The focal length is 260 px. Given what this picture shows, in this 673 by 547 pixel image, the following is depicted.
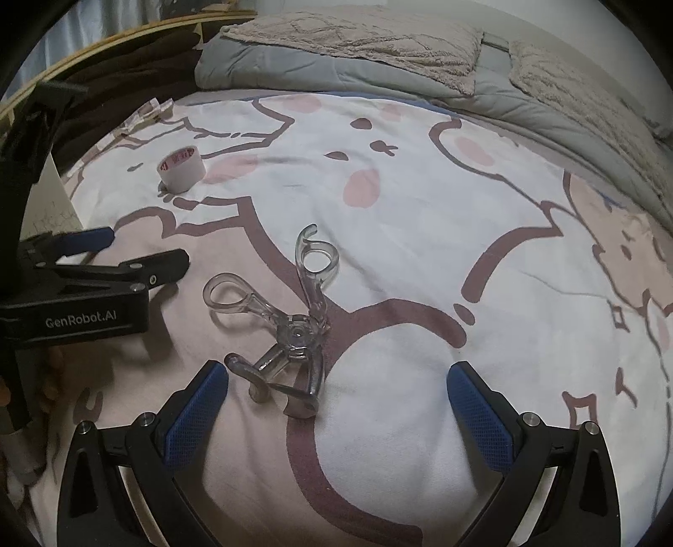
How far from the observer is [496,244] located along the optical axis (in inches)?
5.69

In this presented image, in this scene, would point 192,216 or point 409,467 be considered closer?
point 409,467

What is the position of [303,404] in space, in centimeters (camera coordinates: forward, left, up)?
(8.7, 1.3, -4.1)

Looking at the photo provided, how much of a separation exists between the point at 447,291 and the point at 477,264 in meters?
0.03

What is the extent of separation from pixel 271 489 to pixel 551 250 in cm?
22.0

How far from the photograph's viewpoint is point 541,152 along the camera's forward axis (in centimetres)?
35.0

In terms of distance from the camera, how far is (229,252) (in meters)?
0.14

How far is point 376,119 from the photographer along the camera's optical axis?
24.4 centimetres

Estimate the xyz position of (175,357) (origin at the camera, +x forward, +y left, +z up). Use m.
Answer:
(0.097, 0.073, -0.030)

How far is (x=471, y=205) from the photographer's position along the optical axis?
0.17 meters

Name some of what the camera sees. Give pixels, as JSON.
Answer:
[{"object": "clear plastic eyelash curler", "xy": [290, 324]}]

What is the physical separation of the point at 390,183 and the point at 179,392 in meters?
0.18

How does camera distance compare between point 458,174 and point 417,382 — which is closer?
point 417,382

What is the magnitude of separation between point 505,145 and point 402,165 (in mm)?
155

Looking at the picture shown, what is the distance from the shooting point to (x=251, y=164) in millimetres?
204

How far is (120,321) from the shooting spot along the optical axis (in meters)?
0.08

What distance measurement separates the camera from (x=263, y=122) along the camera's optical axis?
0.862 ft
